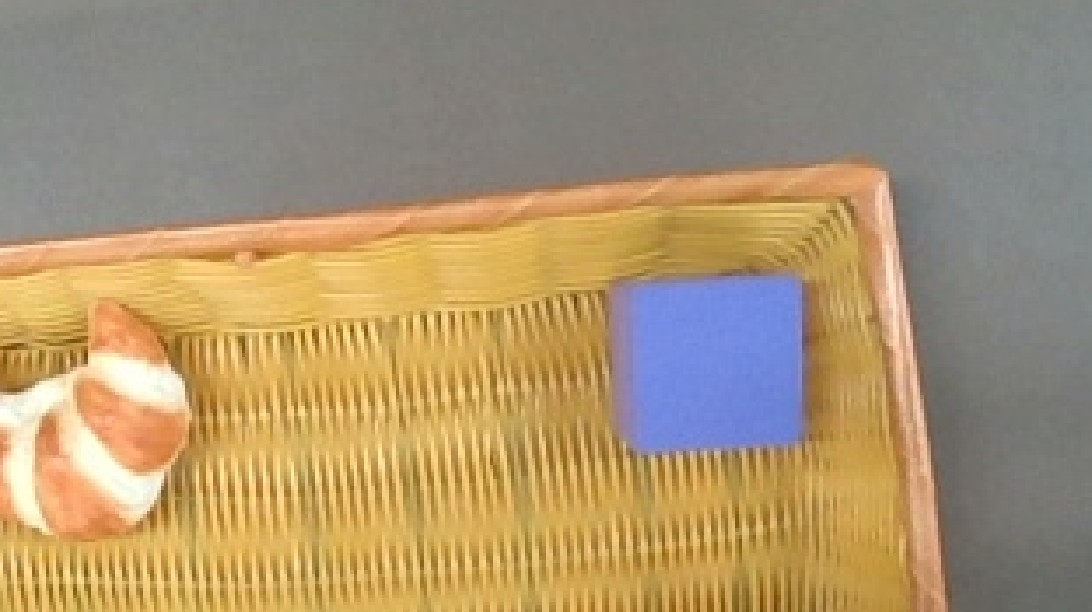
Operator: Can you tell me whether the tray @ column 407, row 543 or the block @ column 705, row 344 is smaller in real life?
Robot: The block
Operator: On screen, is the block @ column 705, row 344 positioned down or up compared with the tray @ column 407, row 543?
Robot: Up
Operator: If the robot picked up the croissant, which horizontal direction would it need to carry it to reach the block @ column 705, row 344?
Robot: Right
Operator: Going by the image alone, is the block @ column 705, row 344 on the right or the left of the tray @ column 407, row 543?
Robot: Right
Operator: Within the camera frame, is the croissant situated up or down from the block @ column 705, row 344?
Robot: Down
